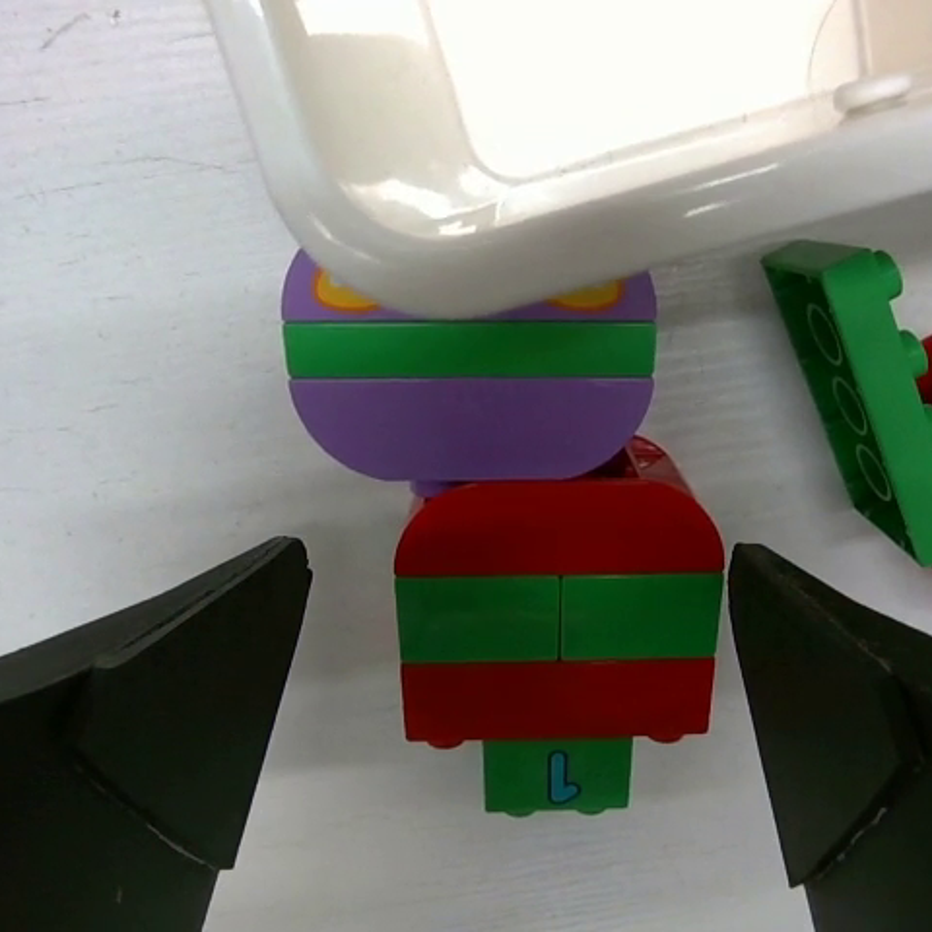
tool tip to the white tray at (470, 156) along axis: 2.3 inches
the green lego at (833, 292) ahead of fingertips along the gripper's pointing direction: 1.0 inches
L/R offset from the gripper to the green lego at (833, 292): Right 2.2 inches
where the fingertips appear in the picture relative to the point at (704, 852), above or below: Above
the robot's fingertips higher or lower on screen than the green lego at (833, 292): Lower
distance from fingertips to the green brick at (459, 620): 0.6 inches
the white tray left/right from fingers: Left 0.3 inches
